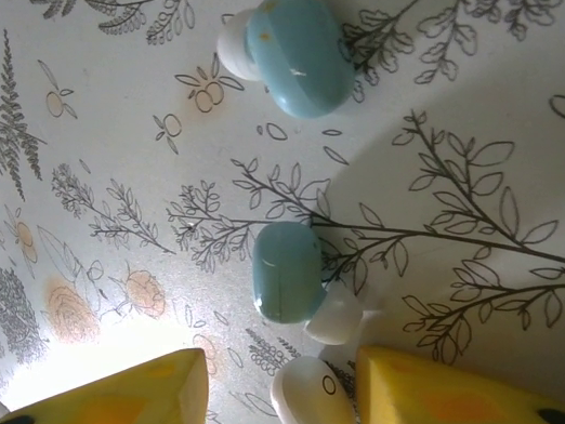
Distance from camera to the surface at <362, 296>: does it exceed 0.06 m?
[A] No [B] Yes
B

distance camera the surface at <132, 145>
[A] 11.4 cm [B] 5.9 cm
A

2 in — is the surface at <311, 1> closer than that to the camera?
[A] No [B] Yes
A

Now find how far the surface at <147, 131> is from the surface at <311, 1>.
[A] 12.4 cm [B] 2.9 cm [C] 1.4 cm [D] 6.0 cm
D

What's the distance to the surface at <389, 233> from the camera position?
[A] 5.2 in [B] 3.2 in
B

